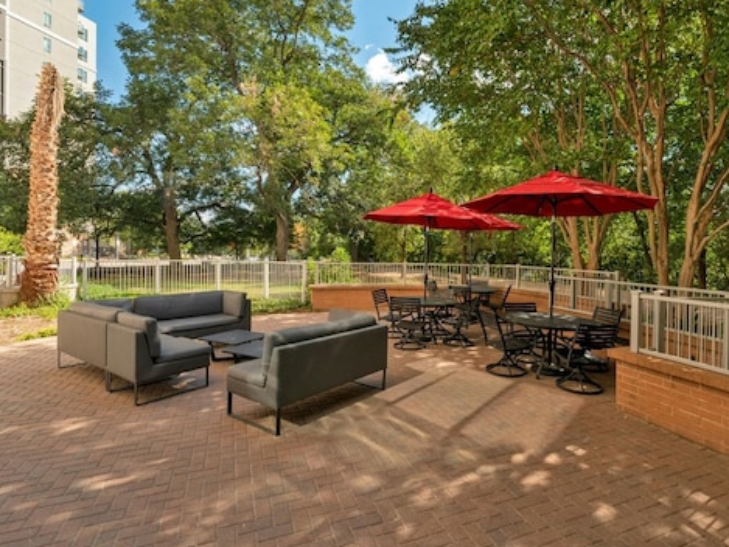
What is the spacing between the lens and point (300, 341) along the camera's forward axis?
14.7ft

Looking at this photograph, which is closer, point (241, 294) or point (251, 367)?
point (251, 367)

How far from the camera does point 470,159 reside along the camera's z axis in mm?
11406

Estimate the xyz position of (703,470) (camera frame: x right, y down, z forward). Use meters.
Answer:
(2.81, 1.63, 3.18)

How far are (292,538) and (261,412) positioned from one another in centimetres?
226

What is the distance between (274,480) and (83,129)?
883 inches

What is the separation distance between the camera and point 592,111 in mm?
10026

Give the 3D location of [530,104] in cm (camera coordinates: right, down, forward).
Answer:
(383, -387, 889)

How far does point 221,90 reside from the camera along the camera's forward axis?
18917 mm

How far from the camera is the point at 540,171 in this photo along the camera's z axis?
9762 millimetres

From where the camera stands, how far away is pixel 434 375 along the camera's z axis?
6020 mm

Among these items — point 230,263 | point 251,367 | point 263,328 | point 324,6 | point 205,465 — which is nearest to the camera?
point 205,465

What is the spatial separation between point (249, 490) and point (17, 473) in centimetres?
191

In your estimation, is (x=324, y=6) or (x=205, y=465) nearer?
(x=205, y=465)

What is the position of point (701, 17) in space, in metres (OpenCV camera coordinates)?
(5.09, -3.86, 5.49)

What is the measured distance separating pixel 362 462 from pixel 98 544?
1.79 m

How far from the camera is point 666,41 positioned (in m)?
5.69

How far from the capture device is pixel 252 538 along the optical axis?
270 cm

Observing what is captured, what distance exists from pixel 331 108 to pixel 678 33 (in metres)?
15.2

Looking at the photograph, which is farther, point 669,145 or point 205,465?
point 669,145

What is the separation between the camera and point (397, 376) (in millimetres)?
6000

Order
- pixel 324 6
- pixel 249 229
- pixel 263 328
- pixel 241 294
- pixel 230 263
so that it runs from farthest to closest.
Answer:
1. pixel 249 229
2. pixel 324 6
3. pixel 230 263
4. pixel 263 328
5. pixel 241 294

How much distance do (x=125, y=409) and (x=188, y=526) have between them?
8.71ft
